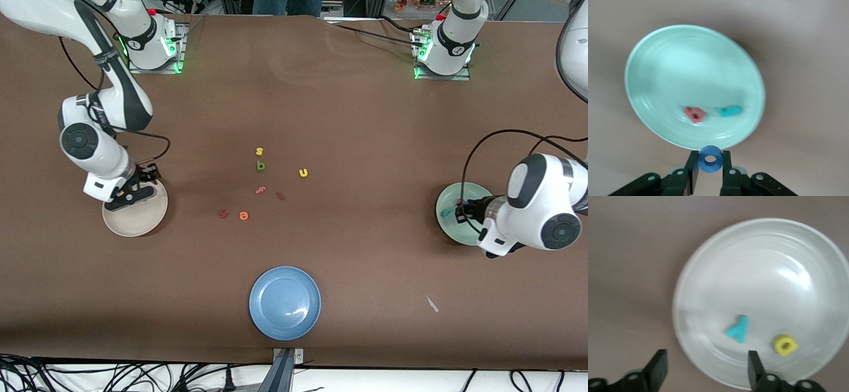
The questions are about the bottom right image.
Range to the beige plate at pixel column 767, row 258?

Around 203 mm.

how far away is the surface at column 702, row 322 from the camera in this shot

That's 219 mm.

Let me know whether the surface at column 814, row 209 is farther from the camera than 400 mm. Yes or no?

No

how far past the surface at column 688, row 262 is the surface at column 591, row 368, depth-wise

The surface at column 591, row 368 is 34 mm farther back.

